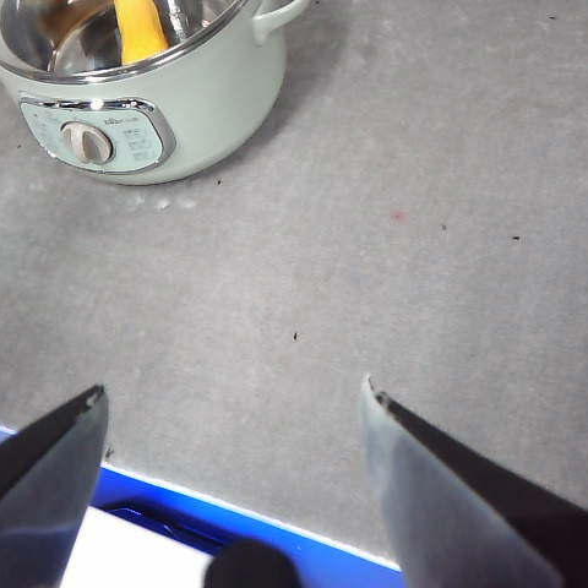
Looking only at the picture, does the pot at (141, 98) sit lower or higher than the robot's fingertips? In the picture, the pot at (141, 98) appears higher than the robot's fingertips.
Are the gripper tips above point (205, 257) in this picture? No.
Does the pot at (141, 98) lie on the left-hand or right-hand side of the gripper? Left for the pot at (141, 98).
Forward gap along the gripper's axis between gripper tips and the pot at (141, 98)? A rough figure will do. Approx. 31 centimeters.
